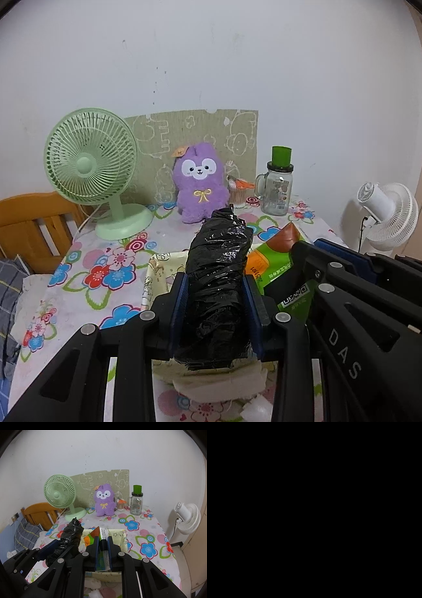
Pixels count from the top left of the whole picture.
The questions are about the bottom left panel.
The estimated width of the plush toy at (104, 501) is 12.5 centimetres.
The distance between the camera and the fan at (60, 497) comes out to 38.9 centimetres.
